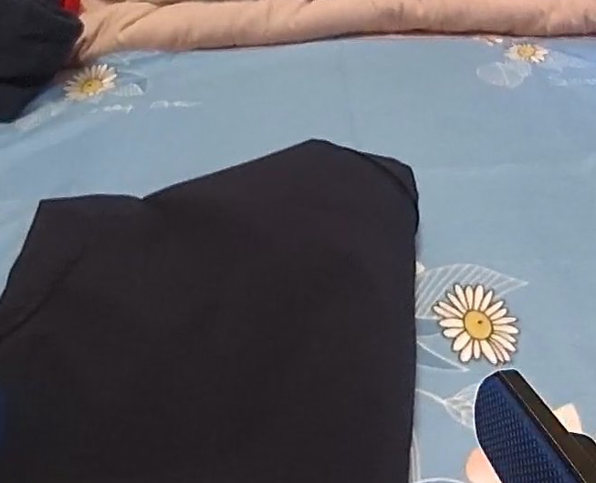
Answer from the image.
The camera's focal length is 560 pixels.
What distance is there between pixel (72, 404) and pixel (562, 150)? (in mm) About 463 millimetres.
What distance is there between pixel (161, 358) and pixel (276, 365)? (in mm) About 64 millimetres.
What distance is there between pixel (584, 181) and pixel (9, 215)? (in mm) About 535 millimetres.
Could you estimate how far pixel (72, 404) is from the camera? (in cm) About 27.8 centimetres.
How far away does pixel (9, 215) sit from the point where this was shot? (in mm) About 493 millimetres.
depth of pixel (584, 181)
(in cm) About 45.1 centimetres.
